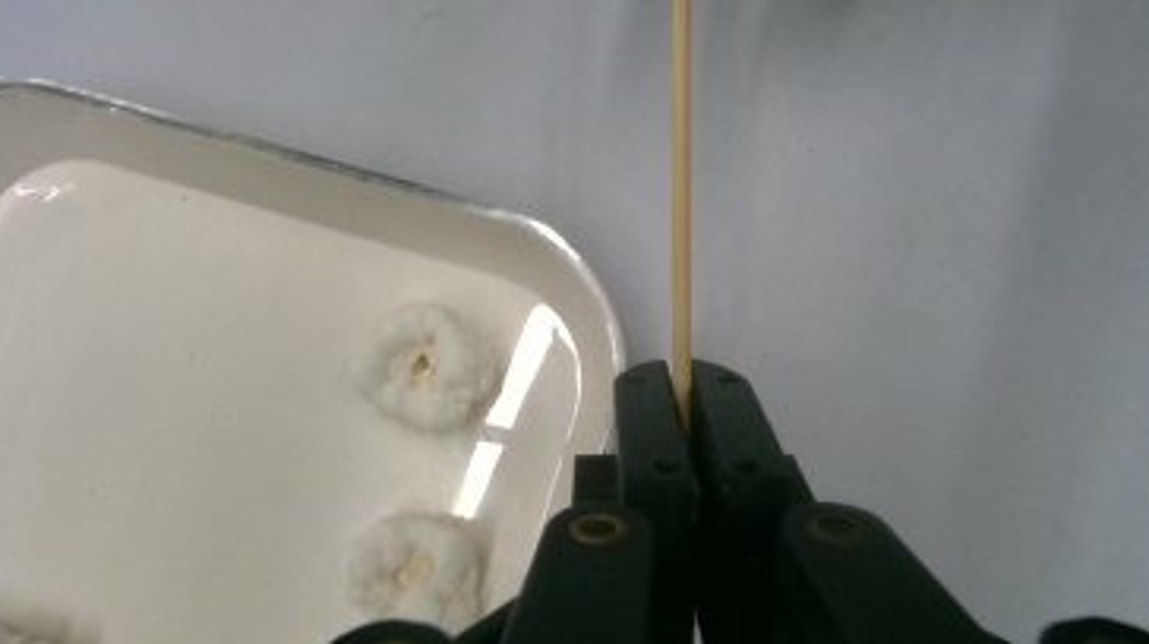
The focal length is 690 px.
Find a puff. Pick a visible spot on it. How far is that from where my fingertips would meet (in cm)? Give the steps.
Where the fingertips would meet: pixel (661, 424), depth ≈ 11.4 cm
Puff: pixel (427, 364), depth ≈ 12.7 cm
Forward = object depth - fingertip depth = 12.7 - 11.4 = 1.3 cm
Right of the fingertips ≈ -4.2 cm
Down from the fingertips ≈ -1.0 cm
Total distance = √(forward² + right² + down²) = √(1.3² + (-4.2)² + (-1.0)²) = 4.5 cm
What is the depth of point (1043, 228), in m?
0.129
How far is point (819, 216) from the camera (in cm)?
13.3
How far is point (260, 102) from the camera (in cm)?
14.5
